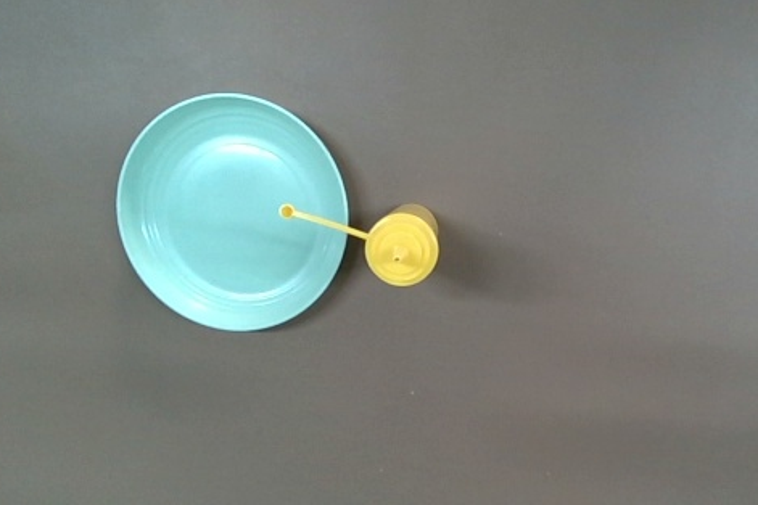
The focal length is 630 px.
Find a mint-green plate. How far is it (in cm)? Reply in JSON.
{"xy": [211, 169], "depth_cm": 53.6}
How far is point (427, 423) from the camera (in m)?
0.579
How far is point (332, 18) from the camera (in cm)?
51.4
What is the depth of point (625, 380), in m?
0.563
